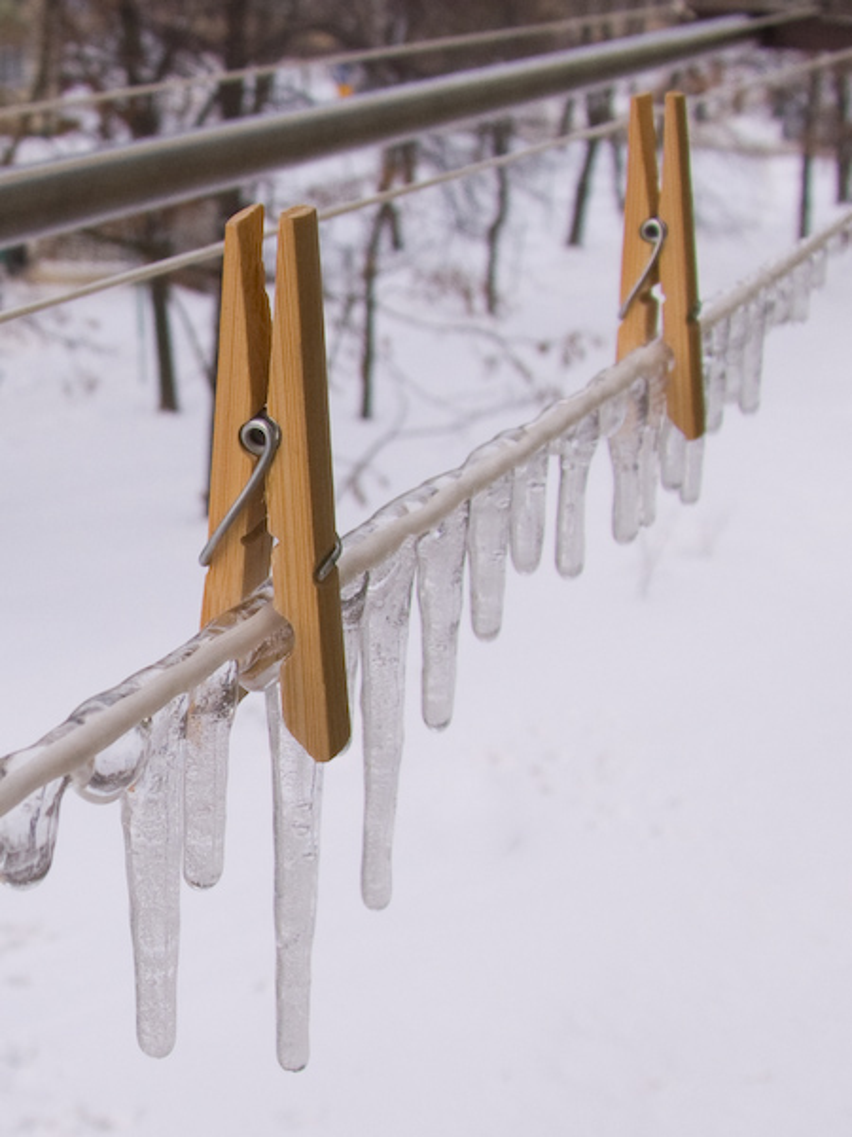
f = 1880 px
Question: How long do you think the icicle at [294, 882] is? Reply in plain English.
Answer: The object referred to as the icicle at [294, 882] is roughly 6.1 centimetres long.

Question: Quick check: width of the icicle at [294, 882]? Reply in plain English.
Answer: To fit around the icicle at [294, 882], the fingers should spread 0.7 centimetres.

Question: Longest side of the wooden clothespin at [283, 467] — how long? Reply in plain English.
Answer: Along its longest axis, the wooden clothespin at [283, 467] measures 8.2 centimetres.

